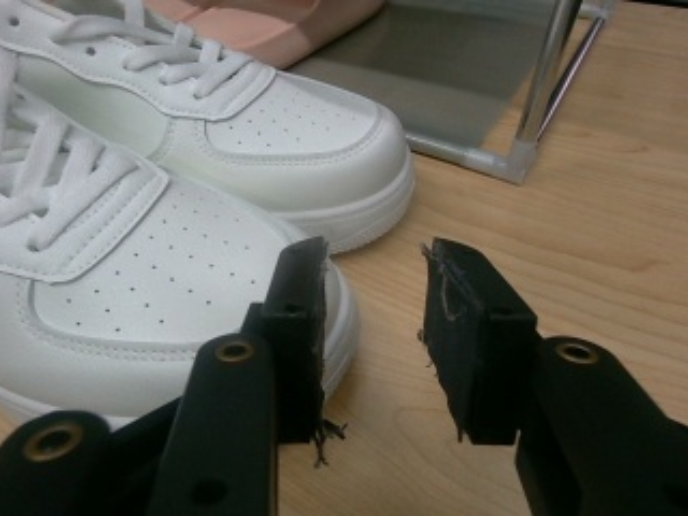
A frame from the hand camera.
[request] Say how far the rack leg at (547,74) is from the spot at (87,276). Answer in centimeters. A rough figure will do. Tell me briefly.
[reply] The 3D distance between the rack leg at (547,74) and the spot at (87,276) comes to 21 cm.
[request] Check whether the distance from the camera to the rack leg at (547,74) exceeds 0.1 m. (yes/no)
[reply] yes
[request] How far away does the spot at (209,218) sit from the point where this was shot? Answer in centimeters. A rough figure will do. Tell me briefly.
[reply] The spot at (209,218) sits 15 cm from the camera.
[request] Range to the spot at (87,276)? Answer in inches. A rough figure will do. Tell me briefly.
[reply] From the viewpoint of this photo, the spot at (87,276) is 5 in away.
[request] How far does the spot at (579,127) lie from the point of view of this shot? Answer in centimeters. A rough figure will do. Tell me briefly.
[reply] The z-distance from the camera to the spot at (579,127) is 30 cm.
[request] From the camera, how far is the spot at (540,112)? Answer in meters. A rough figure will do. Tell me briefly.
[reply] The depth of the spot at (540,112) is 0.23 m.
